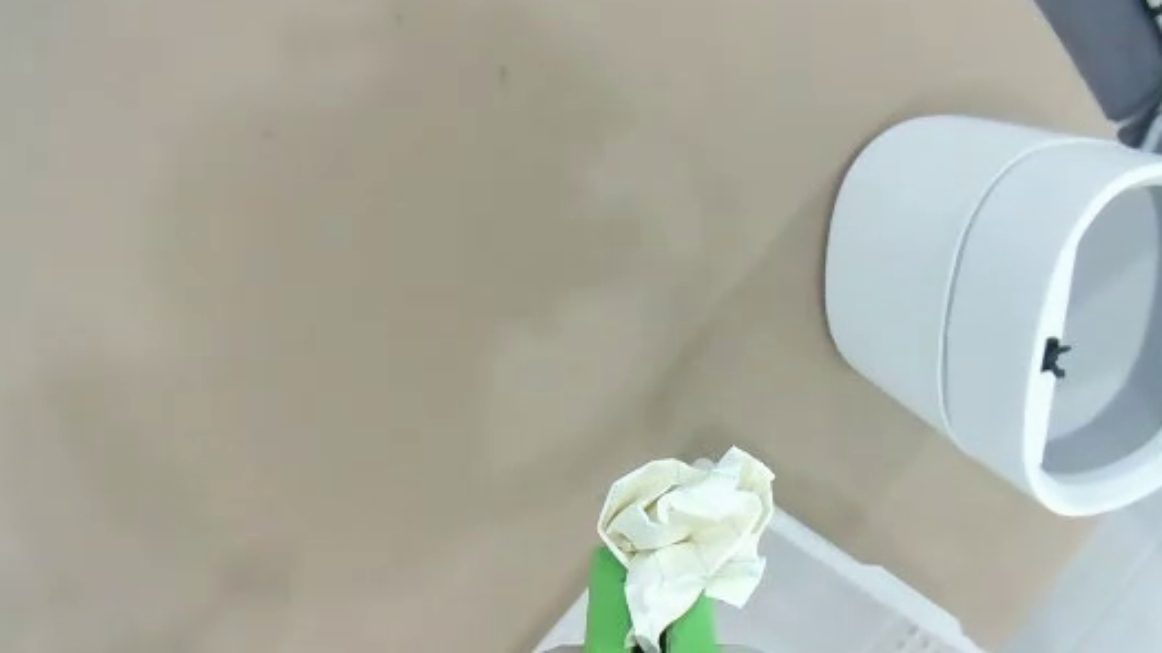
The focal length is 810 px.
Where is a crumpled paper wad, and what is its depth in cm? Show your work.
Location: (691, 519)
Opposite edges: (624, 566), (769, 524)
Apparent size = sqrt((769 - 624)^2 + (566 - 524)^2) = 151 px
True size: about 2.4 cm
Depth = focal length * true size / apparent size = 810 * 2.4 / 151 = 12.9 cm
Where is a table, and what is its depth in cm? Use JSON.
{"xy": [364, 224], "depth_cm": 28.3}
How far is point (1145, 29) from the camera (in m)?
1.439
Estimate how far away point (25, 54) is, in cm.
21.1
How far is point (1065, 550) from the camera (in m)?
0.492
